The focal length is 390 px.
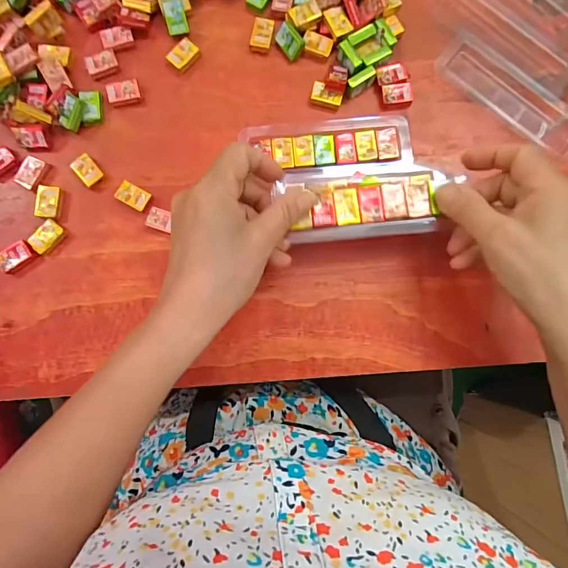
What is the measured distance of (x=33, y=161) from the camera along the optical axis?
312 mm

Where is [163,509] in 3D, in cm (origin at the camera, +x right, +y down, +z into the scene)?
(-6.7, 12.6, 21.8)

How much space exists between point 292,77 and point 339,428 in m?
0.30

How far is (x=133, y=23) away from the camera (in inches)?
12.72

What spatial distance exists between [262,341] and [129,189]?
0.530 feet

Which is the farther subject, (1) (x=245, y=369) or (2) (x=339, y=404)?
(2) (x=339, y=404)

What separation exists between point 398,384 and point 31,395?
1.037 ft

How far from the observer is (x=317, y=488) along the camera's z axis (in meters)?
0.23

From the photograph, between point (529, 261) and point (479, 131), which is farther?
point (479, 131)

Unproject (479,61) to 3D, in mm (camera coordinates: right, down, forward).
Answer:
(167, -190, 334)

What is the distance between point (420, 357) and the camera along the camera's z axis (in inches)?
12.29

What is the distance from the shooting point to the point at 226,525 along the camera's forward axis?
0.685 ft

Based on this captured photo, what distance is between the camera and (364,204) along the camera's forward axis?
10.96 inches

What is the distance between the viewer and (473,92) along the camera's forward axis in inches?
13.02

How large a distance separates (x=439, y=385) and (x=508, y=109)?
0.25 meters

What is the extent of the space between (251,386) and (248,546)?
15.4 cm

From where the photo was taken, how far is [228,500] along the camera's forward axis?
0.23 meters

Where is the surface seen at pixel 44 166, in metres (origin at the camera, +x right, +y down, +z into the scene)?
(-0.194, -0.095, 0.316)

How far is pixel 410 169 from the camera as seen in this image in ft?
1.04

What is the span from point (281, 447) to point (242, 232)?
15.8 cm

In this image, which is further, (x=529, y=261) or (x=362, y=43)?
(x=362, y=43)
